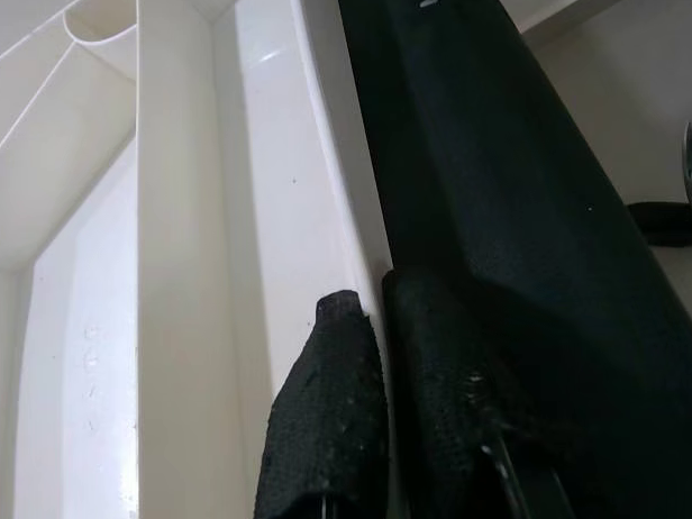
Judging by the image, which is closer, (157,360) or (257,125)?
(157,360)

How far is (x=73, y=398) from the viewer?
0.684 ft

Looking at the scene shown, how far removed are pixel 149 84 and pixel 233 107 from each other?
3.4 cm

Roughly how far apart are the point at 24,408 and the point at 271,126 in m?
0.19

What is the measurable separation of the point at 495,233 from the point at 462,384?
0.212 feet

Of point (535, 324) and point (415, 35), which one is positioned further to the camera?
point (415, 35)

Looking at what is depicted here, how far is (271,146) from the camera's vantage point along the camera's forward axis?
17.5 cm

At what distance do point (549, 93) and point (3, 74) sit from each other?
0.841 feet

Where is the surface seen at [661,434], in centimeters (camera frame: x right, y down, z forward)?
(6.1, 3.4, 8.8)

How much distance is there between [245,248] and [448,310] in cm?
10.5

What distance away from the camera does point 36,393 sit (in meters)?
0.23

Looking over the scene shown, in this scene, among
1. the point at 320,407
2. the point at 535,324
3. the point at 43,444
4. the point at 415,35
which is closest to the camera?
the point at 320,407

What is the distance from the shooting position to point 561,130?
12.1cm

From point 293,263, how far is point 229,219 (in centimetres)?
4.0

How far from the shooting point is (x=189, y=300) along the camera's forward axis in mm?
149

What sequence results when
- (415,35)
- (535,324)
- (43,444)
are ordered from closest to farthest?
(535,324), (415,35), (43,444)

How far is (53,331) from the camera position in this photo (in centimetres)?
23.7

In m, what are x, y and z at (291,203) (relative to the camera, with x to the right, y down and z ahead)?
(-0.019, -0.020, 0.162)

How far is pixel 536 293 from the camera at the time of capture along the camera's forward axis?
10.8cm

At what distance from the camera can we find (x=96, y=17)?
0.689 feet

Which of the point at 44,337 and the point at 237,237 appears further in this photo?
the point at 44,337

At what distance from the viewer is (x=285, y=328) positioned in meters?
0.15

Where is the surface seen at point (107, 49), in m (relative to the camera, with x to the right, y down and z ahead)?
(-0.108, -0.095, 0.205)
